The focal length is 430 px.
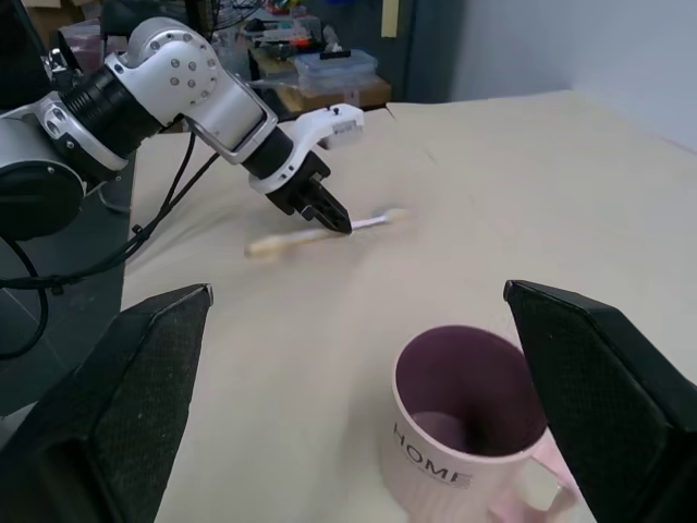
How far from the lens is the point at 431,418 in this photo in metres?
0.272

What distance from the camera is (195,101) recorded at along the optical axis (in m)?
0.320

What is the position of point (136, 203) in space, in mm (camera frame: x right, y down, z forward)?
(-235, -66, 488)

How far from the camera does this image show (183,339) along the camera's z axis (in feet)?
0.280

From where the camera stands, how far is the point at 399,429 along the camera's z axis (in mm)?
211

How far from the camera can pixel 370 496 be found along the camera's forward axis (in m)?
0.256

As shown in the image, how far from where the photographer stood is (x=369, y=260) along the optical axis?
0.428 m

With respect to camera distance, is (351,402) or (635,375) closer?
(635,375)

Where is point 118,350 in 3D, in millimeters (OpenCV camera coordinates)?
(-35, 14, 67)

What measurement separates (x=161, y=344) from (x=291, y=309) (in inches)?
12.04

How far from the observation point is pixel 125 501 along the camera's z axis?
0.202ft

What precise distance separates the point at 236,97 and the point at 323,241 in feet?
0.551

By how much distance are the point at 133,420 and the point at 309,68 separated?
1285 mm

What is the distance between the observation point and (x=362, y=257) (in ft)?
1.419

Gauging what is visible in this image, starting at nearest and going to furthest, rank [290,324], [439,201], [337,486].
[337,486], [290,324], [439,201]

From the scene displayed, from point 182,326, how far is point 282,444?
0.738 ft

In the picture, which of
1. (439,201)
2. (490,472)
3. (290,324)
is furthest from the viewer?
(439,201)

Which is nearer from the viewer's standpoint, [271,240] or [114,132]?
[114,132]

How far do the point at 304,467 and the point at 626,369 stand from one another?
0.806 feet

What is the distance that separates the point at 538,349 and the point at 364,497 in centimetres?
21.0

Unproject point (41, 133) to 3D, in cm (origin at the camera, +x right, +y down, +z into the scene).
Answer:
(-21.0, -8.9, 29.6)

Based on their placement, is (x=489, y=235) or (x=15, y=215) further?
(x=489, y=235)

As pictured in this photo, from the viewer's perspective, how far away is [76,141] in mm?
296
